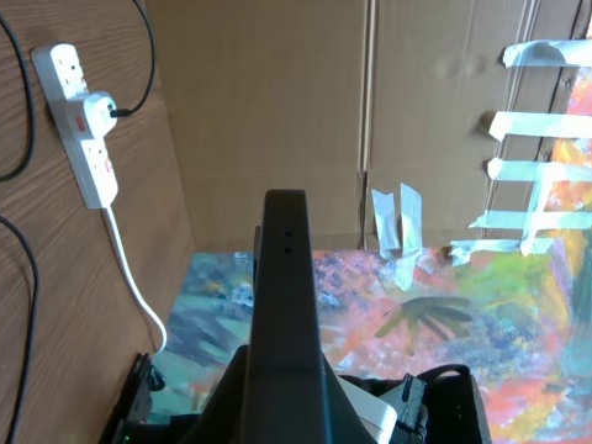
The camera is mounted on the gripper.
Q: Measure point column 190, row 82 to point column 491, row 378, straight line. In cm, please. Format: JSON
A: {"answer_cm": 129.1}
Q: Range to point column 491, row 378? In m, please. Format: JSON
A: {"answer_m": 1.334}
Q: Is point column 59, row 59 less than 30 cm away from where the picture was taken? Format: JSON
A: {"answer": false}
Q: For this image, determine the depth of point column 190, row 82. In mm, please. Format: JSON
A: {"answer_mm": 857}
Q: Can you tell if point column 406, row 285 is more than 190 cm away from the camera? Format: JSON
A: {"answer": false}
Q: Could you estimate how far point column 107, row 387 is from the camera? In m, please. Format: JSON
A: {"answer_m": 0.577}
